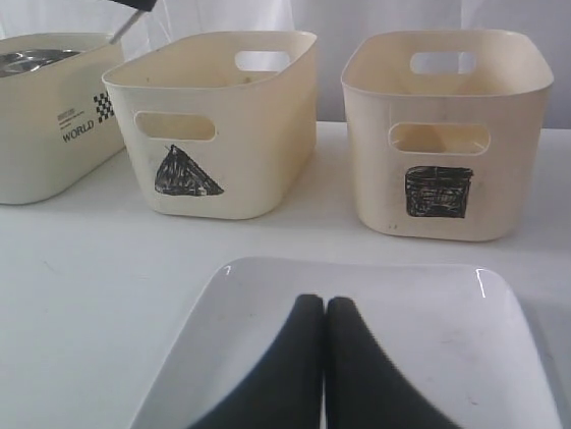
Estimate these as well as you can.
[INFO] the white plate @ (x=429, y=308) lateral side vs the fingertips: Right
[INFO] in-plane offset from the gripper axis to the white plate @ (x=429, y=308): Right 0.08 metres / down 0.14 metres
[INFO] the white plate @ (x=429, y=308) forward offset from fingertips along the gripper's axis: 0.22 metres
